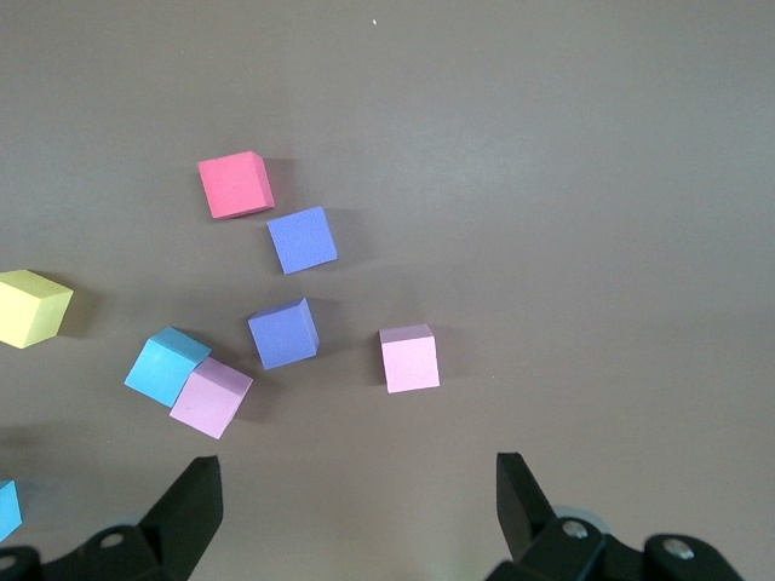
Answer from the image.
Input: A hand sweeping in sideways from the left side of the frame would come level with which one first, the pink cube at x=235, y=180 or the purple block at x=407, y=345?
Output: the pink cube
Input: If the arm must stay on the far side of the light blue block at x=171, y=354 from the purple block at x=407, y=345, which side of the light blue block at x=171, y=354 should it be on, right or left?
Output: left
Input: Suppose the gripper picks items starting from the bottom of the frame and working up. Which of the light blue block at x=171, y=354 or the pink cube at x=235, y=180 does it pick first?
Output: the light blue block
Input: Relative to the pink cube at x=235, y=180, is the camera's pointing error a leftward one?
Output: no
